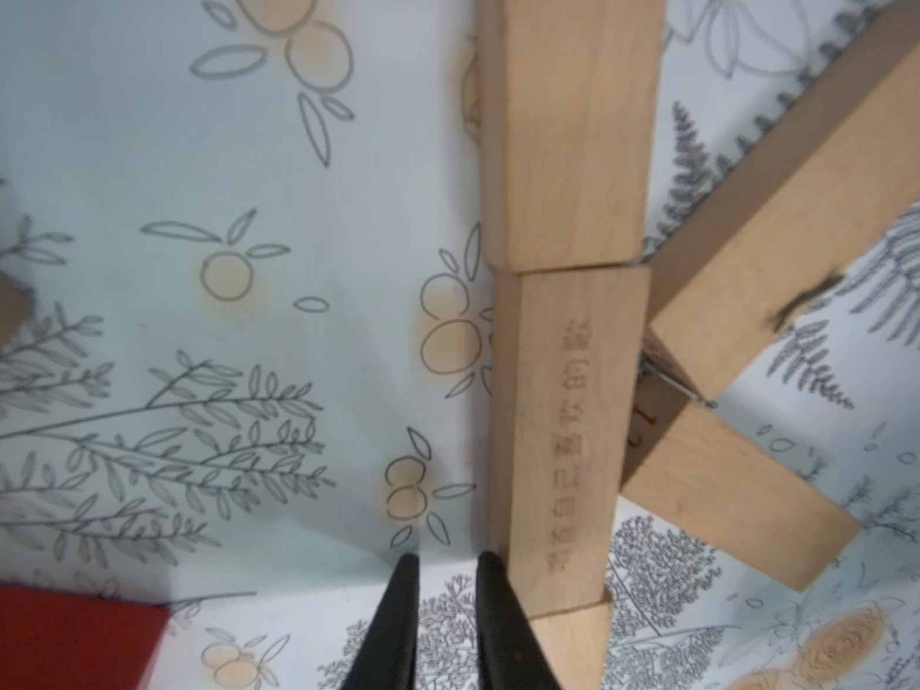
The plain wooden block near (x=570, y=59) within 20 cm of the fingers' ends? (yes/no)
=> yes
